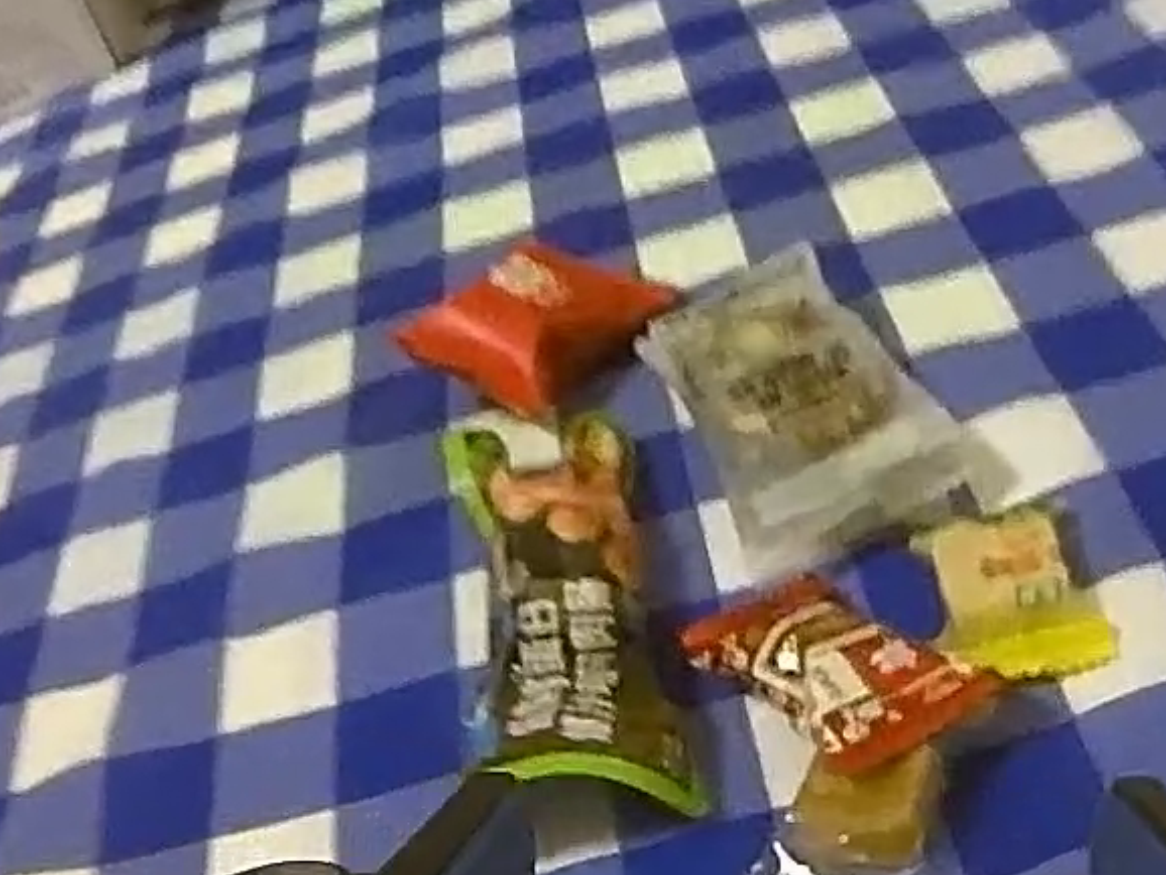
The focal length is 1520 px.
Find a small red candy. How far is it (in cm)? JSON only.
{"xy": [549, 311], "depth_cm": 35.0}
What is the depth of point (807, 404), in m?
0.305
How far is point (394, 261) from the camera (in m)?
0.428
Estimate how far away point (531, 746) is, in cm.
25.0
